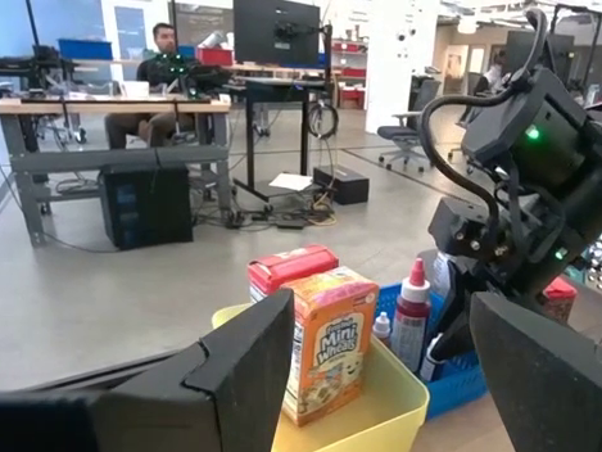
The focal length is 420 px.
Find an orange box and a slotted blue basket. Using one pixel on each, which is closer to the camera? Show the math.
Orange box: at (335, 294), depth ≈ 32.2 cm
Slotted blue basket: at (458, 387), depth ≈ 36.1 cm
Compare the depths: 32.2 < 36.1
Closer to the camera: orange box
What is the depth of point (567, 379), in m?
0.067
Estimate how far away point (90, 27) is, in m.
3.862
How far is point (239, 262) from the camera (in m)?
2.438
